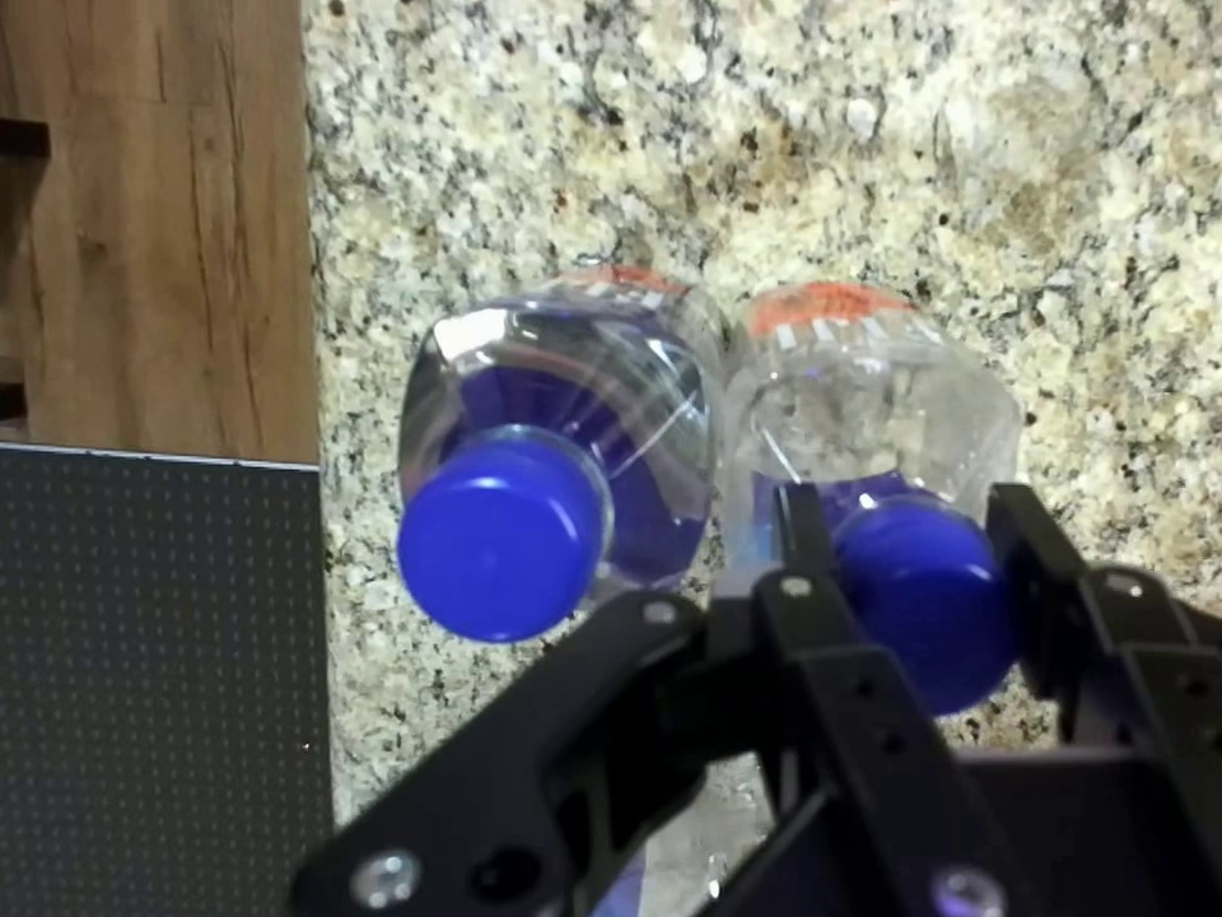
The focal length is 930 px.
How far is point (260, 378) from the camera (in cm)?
117.1
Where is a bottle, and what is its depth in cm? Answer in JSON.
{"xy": [559, 431], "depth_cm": 16.2}
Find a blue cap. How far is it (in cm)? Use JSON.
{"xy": [502, 533], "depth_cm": 13.7}
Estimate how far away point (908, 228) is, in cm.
30.3
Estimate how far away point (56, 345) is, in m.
1.162
